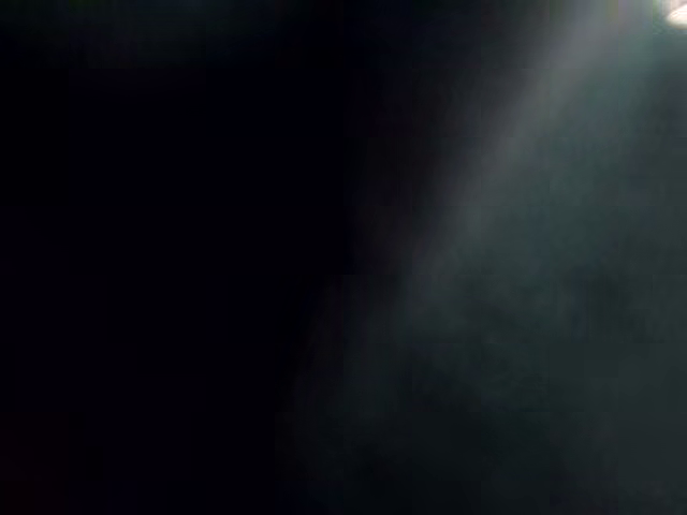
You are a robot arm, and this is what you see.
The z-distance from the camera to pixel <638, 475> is 7.1 cm.
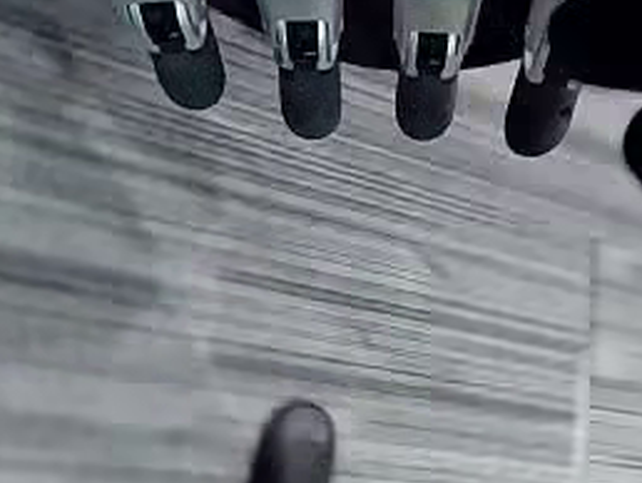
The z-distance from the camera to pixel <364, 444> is 66.7 cm.
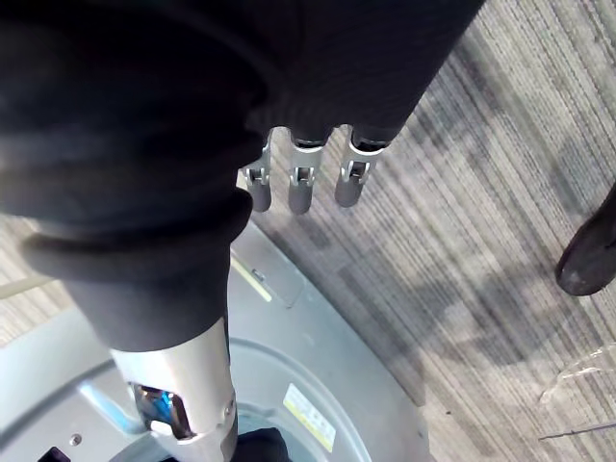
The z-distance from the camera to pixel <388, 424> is 45.9 cm.
